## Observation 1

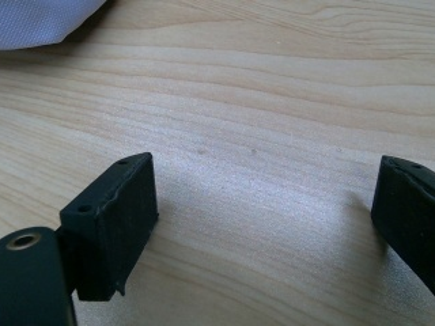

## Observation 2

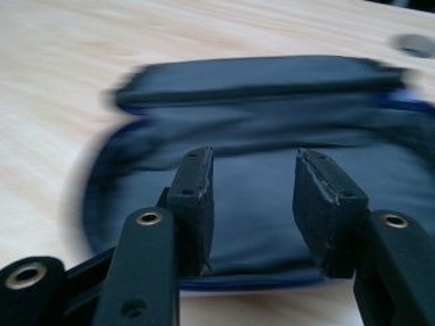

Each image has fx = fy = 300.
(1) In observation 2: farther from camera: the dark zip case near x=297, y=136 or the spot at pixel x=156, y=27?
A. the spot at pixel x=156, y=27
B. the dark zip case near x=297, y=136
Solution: A. the spot at pixel x=156, y=27
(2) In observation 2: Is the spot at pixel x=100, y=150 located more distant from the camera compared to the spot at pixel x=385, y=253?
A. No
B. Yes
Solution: B. Yes
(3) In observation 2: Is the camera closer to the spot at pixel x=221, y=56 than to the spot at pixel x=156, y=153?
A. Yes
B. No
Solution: B. No
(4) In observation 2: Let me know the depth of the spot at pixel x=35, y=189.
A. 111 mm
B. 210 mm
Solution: B. 210 mm
